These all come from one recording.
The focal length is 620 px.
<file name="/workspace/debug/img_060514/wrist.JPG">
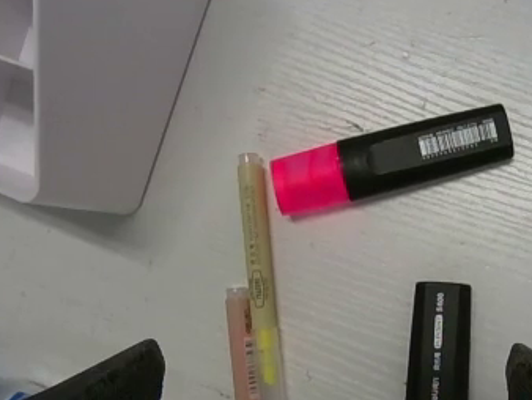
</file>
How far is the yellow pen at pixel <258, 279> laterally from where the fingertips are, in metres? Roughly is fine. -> 0.04 to the left
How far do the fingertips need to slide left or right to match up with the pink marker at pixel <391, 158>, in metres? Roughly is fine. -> 0.02 to the right
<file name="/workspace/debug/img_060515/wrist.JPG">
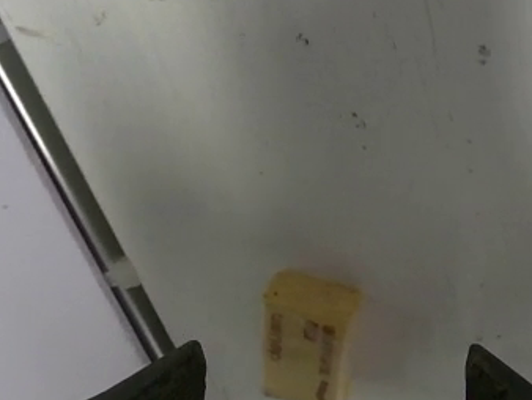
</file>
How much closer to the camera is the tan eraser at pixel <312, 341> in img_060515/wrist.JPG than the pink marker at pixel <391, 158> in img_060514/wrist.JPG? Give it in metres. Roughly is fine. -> 0.11
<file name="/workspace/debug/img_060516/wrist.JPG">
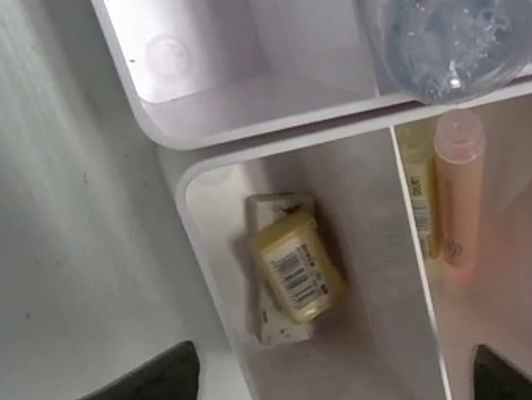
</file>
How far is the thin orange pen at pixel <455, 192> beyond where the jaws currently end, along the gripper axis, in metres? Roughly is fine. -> 0.04
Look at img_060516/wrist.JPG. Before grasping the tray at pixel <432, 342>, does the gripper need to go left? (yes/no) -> No.
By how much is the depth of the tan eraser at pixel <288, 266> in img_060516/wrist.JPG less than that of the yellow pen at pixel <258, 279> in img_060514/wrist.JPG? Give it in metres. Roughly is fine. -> 0.07
